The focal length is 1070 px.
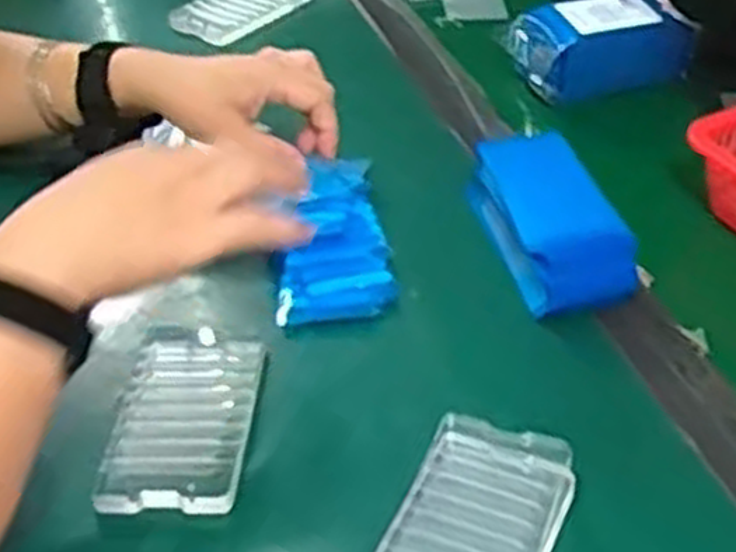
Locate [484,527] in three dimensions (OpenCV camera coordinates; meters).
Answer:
(0.053, 0.113, 0.492)

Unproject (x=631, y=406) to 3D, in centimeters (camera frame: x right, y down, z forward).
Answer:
(14.0, 6.9, 56.6)

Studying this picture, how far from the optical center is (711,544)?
19.48 inches

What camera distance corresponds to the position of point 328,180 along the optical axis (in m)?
0.724

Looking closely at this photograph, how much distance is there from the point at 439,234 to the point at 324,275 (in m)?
0.080

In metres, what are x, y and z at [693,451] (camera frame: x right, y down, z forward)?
(0.164, 0.088, 0.539)

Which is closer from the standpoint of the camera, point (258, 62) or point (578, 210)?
point (578, 210)

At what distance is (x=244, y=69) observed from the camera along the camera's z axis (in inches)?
27.67

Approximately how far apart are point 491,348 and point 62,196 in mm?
250

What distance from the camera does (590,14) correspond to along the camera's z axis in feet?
2.679

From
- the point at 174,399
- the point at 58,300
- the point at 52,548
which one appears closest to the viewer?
the point at 58,300

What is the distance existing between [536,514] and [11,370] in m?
0.239

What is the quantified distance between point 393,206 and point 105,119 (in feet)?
0.673

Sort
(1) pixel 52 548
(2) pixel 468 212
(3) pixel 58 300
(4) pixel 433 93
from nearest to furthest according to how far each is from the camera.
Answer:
(3) pixel 58 300
(1) pixel 52 548
(2) pixel 468 212
(4) pixel 433 93

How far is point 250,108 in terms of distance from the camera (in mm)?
710

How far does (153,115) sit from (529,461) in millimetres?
373

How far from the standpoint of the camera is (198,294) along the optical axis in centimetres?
64.8

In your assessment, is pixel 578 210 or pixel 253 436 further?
pixel 578 210

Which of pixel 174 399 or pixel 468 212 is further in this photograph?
pixel 468 212

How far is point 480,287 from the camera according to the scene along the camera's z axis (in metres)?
0.646

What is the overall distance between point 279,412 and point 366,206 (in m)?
0.166

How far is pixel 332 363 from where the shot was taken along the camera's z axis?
61.2 cm

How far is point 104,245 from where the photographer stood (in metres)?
0.492
